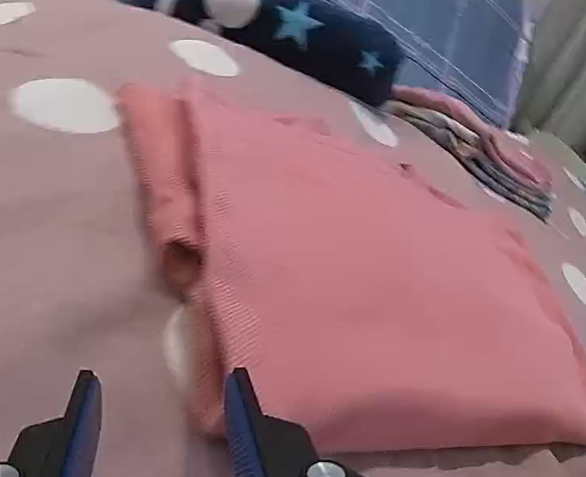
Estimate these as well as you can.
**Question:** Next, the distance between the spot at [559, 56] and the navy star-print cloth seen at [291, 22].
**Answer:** 1535 millimetres

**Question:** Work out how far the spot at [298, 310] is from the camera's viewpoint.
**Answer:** 198 millimetres

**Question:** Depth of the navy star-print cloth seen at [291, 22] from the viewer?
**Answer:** 522 millimetres

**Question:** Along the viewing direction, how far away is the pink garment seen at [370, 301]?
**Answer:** 228 millimetres

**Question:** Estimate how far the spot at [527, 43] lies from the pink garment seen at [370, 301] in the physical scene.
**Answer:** 1575 millimetres

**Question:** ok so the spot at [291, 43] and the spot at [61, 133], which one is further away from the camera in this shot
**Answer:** The spot at [291, 43]

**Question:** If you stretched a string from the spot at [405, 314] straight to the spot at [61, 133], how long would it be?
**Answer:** 203 millimetres

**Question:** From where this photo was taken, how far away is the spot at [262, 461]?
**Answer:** 84 millimetres

